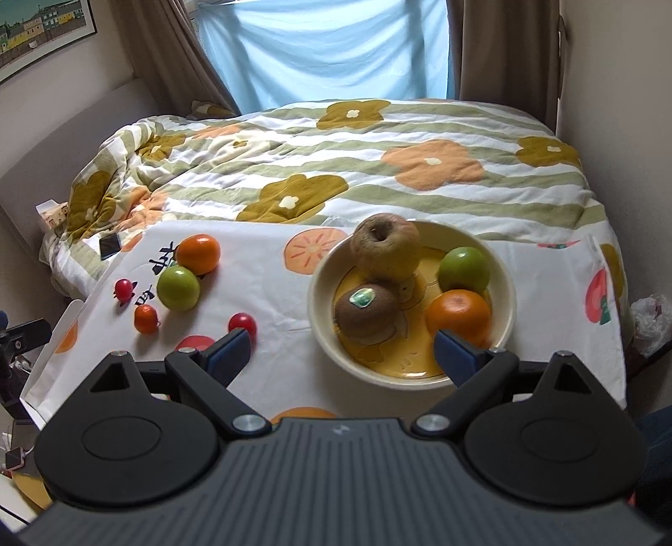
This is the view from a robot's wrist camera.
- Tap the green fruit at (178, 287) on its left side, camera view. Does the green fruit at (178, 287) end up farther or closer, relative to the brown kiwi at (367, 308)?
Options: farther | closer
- closer
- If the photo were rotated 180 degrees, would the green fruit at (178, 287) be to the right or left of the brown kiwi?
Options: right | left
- right
